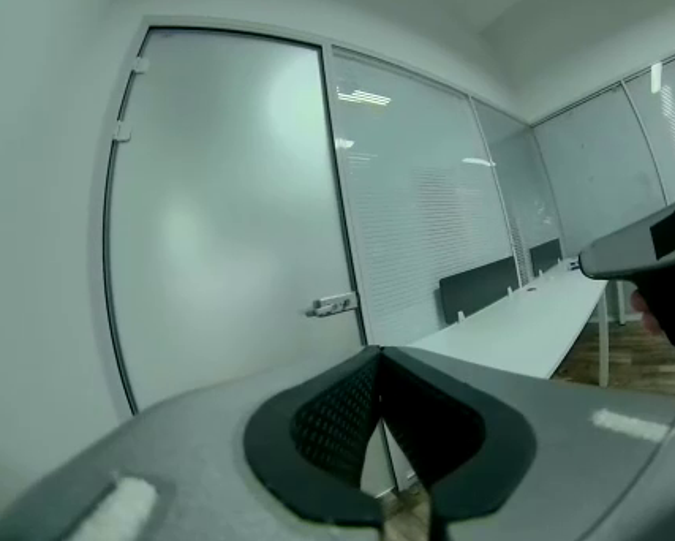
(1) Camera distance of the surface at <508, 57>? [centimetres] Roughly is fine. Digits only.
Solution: 162
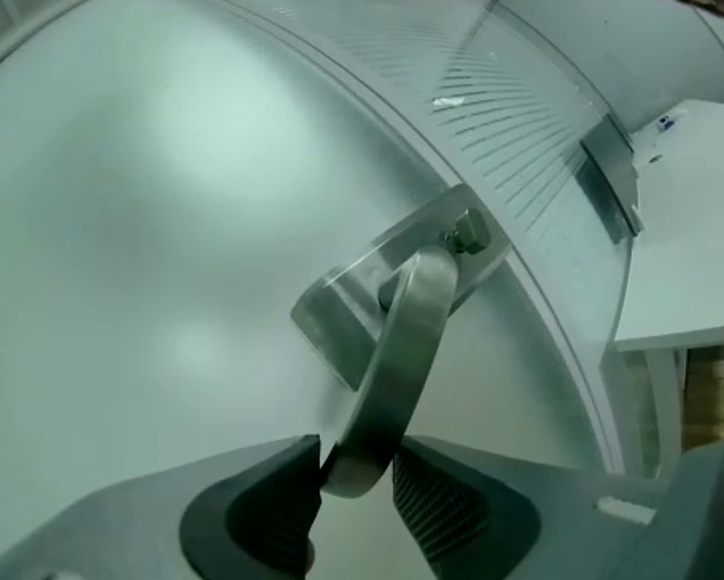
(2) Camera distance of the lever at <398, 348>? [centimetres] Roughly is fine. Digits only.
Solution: 8
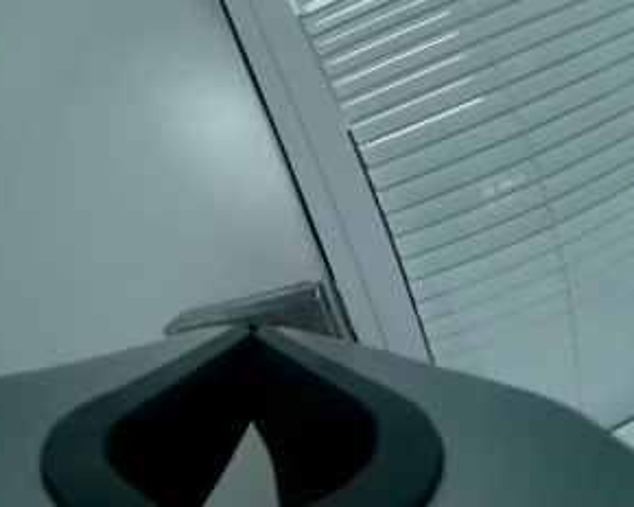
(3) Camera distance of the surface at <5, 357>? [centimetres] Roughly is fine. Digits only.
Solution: 47
